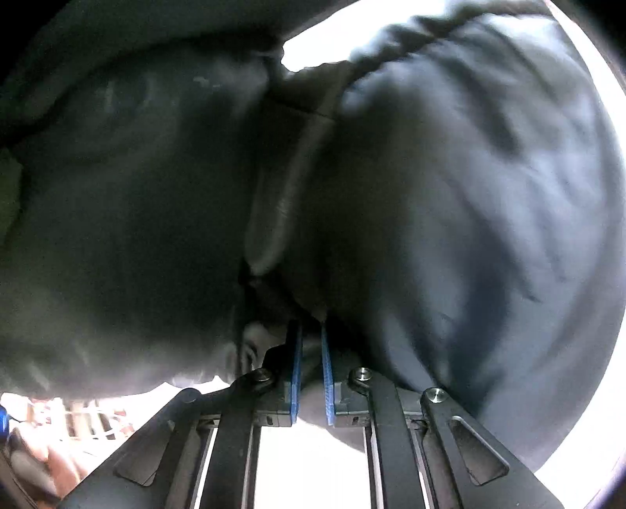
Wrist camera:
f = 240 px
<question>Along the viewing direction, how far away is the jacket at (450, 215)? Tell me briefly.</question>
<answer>Along the camera's viewing axis, the jacket at (450, 215) is 6.3 cm out.</answer>
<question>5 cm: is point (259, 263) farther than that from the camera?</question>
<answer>yes</answer>
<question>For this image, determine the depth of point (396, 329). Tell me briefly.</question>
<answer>Point (396, 329) appears at a camera distance of 7.8 cm.</answer>
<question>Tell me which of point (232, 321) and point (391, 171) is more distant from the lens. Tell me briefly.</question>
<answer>Ranking point (232, 321) and point (391, 171) by depth, the farther comes out as point (232, 321).</answer>
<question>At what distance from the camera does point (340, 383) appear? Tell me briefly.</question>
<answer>Relative to the camera, point (340, 383) sits at a depth of 6.9 cm.</answer>
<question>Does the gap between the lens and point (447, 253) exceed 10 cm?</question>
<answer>no</answer>
